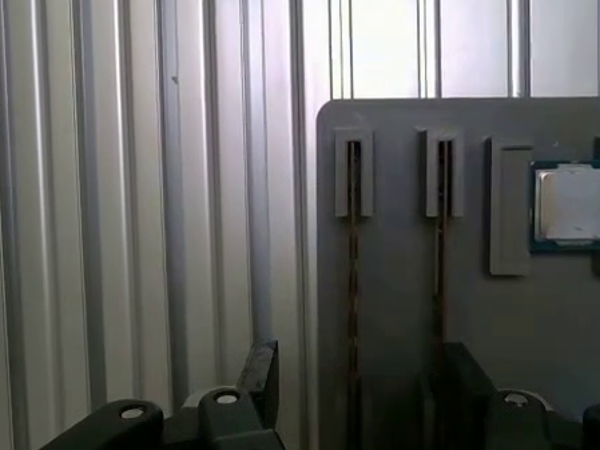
Seen from the camera, which is farther off, the spot at <80, 174> or the square silver CPU chip at pixel <576, 204>? the spot at <80, 174>
Where along the depth axis is the grey holder plate at pixel <563, 334>, counting from the camera? Use metres. around 0.228 m
Camera-wise, the spot at <593, 43> or the spot at <143, 390>, which is closer? the spot at <593, 43>
Camera distance of the spot at <47, 155>? Use metres. around 0.249 m
Depth to the spot at <274, 108>, please. Use metres. around 0.236 m
